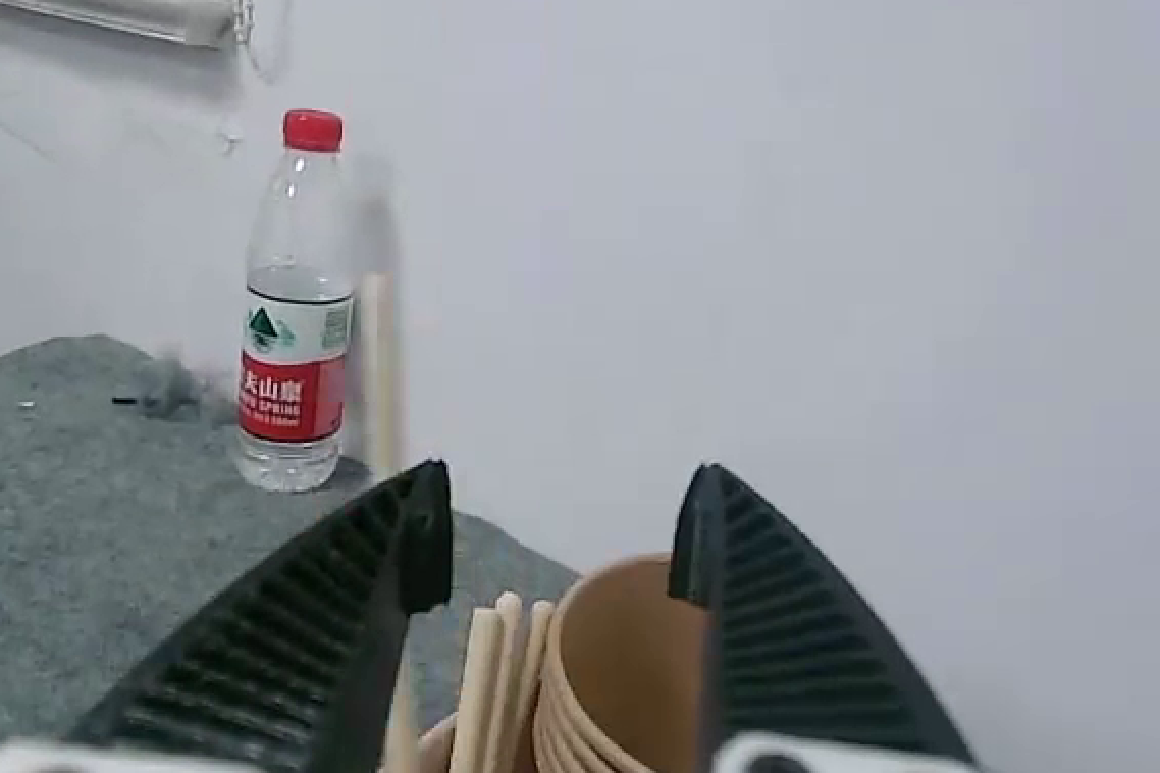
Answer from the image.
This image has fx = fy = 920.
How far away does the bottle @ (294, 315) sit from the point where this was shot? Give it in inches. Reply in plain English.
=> The range from the camera to the bottle @ (294, 315) is 21.6 in.
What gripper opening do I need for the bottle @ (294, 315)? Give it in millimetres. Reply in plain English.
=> In reality, the bottle @ (294, 315) is 64 mm wide.
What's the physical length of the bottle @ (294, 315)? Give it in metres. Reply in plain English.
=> Physically, the bottle @ (294, 315) is about 0.233 m in length.
